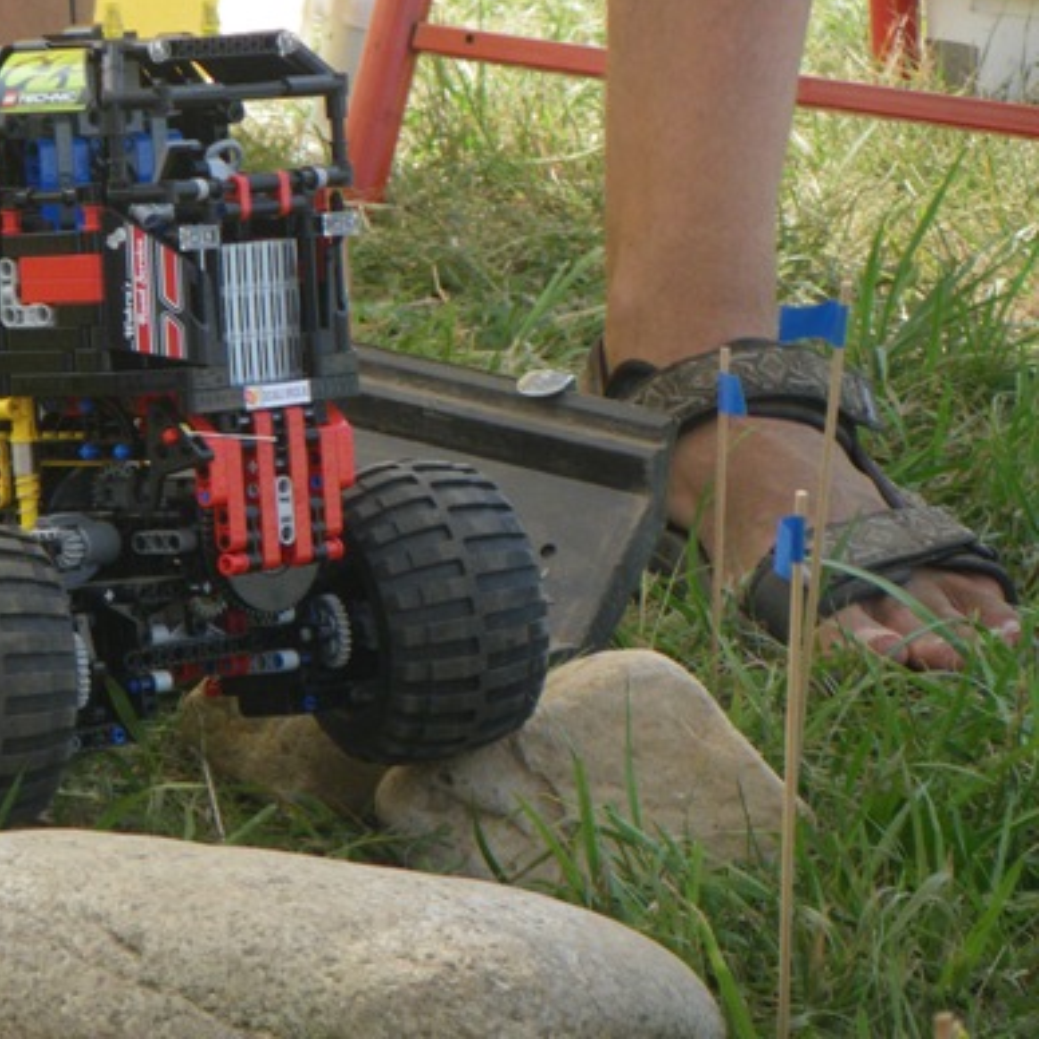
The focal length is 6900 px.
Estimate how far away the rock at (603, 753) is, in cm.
243.0
